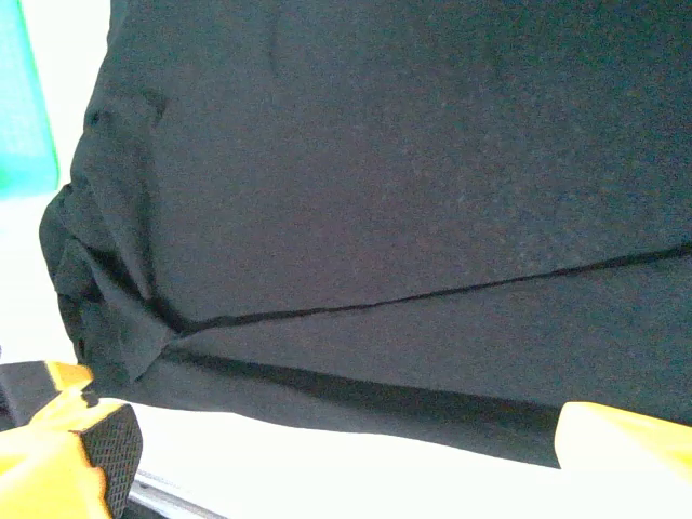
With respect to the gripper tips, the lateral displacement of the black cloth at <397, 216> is 3 cm to the right.
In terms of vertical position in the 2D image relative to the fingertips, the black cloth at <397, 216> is further up.
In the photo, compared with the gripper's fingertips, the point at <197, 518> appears lower.
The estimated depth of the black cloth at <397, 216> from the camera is 26 cm.
